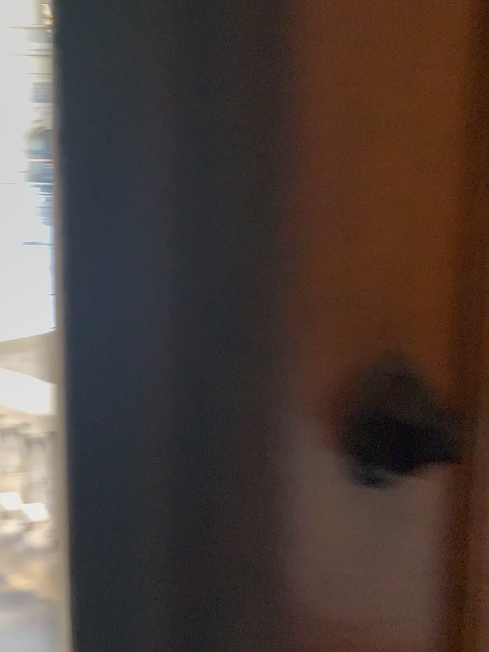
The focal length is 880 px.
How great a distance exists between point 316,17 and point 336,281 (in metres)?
0.10

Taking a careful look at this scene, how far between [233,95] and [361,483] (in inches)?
7.0

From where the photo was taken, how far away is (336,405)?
36 centimetres

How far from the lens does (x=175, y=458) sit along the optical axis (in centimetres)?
35

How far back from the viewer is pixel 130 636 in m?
0.35

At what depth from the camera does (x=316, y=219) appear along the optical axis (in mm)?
342

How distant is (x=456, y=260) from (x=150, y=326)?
0.17m

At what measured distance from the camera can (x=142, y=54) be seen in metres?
0.31

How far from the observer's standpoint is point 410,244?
40 centimetres

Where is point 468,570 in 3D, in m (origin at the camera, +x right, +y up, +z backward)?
(0.12, -0.13, -0.47)

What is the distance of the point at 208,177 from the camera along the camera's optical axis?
33 centimetres

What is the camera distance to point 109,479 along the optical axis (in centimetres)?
35

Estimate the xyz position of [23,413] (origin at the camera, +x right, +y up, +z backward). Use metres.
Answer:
(-1.21, -0.48, -4.85)

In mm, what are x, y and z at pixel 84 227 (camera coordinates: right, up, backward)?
(-62, 38, -340)

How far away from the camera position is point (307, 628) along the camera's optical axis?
380mm

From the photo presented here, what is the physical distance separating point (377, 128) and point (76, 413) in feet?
0.56

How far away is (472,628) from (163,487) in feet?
0.77

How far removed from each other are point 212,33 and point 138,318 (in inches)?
4.2
